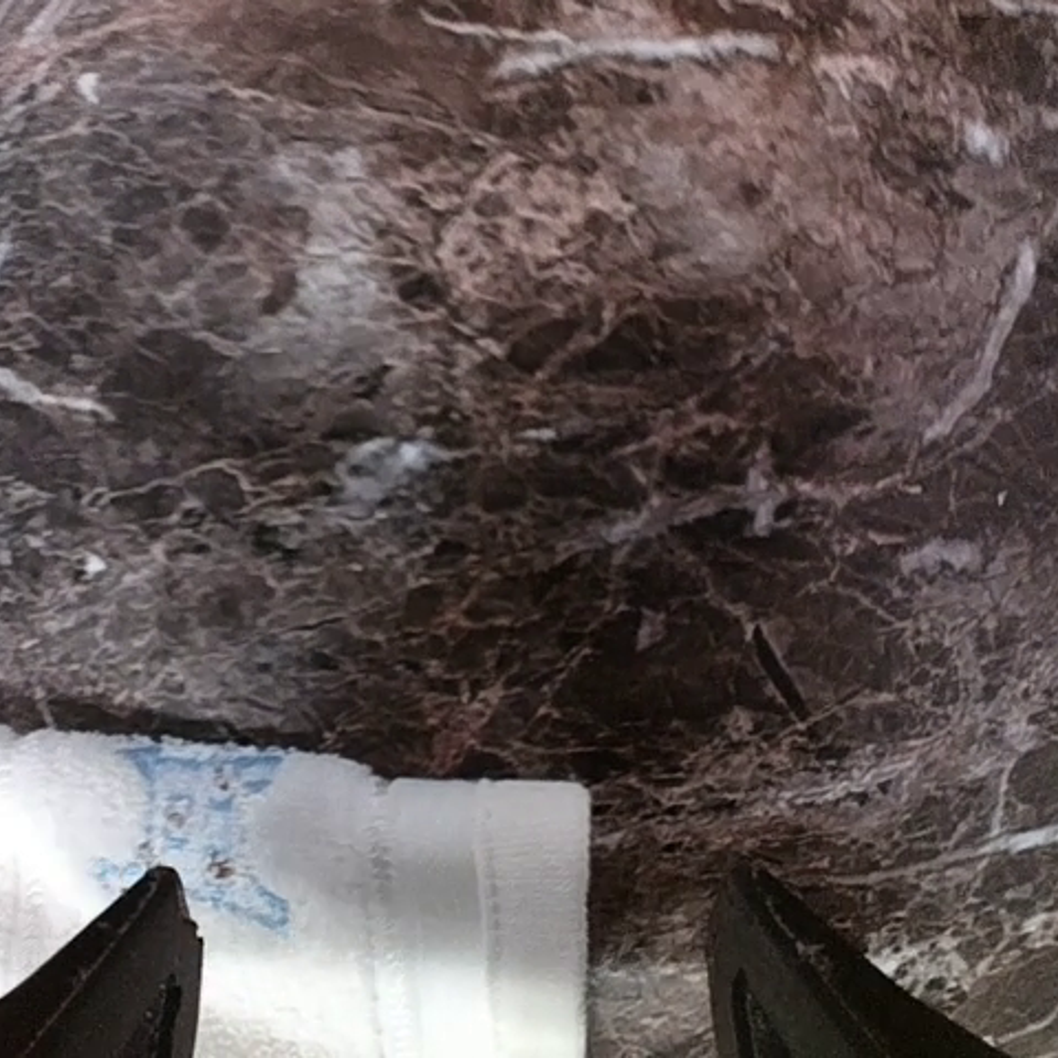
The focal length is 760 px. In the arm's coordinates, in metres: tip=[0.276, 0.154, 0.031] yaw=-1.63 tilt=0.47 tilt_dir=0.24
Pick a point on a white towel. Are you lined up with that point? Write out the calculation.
White towel: at (386, 920)
Where the gripper would land: (469, 866)
Offset right in the image ≈ -0.013 m
Offset up in the image ≈ -0.011 m
Image right, in the arm's axes = (cos(yaw), sin(yaw)) = (cos(-1.63), sin(-1.63)) = (-0.059, -0.998)
Image up, in the arm's axes = (-sin(yaw), cos(yaw)) = (0.998, -0.059)
Move = offset right · image right + offset up · image up = -0.013 · (-0.059, -0.998) + (-0.011) · (0.998, -0.059) = (-0.010, 0.014) m
New position = tip + move = (0.276, 0.154) + (-0.010, 0.014) = (0.266, 0.168) m
Distance to move = √((-0.010)² + 0.014²) = 0.017 m
Lined up (within 0.02 m)? 0.017 < 0.02, so yes
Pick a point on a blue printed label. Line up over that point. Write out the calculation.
Blue printed label: at (199, 787)
Where the gripper would land: (469, 866)
Offset right in the image ≈ -0.046 m
Offset up in the image ≈ 0.009 m
Image right, in the arm's axes = (cos(yaw), sin(yaw)) = (cos(-1.63), sin(-1.63)) = (-0.059, -0.998)
Image up, in the arm's axes = (-sin(yaw), cos(yaw)) = (0.998, -0.059)
Move = offset right · image right + offset up · image up = -0.046 · (-0.059, -0.998) + 0.009 · (0.998, -0.059) = (0.012, 0.045) m
New position = tip + move = (0.276, 0.154) + (0.012, 0.045) = (0.288, 0.199) m
Distance to move = √(0.012² + 0.045²) = 0.047 m
Lined up before moving (within 0.02 m)? 0.047 ≥ 0.02, so no
